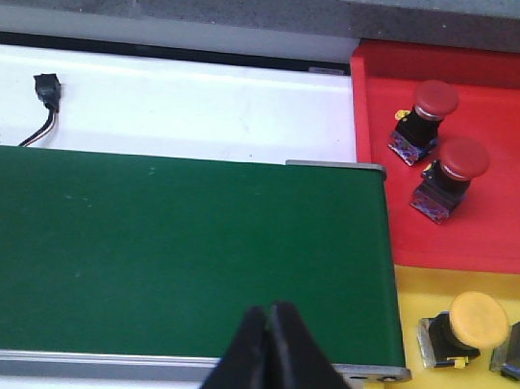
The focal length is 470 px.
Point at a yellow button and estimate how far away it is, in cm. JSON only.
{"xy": [478, 319], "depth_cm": 30.1}
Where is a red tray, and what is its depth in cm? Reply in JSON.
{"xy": [514, 226], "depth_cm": 42.3}
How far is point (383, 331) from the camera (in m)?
0.30
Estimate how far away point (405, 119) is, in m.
0.43
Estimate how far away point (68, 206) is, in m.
0.33
